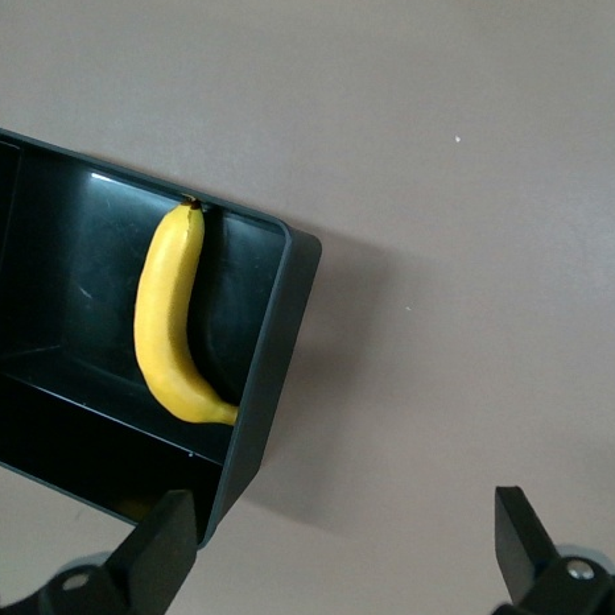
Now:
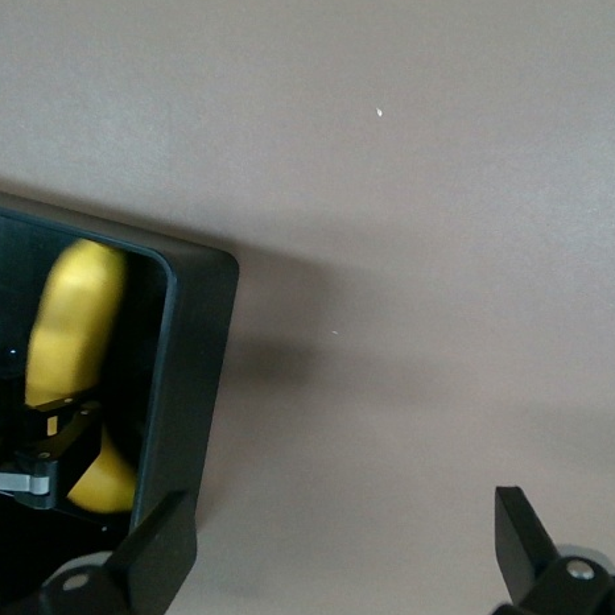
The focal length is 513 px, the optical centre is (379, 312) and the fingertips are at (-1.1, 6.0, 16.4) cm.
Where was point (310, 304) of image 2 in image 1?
[379, 284]
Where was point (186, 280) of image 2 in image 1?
[297, 247]
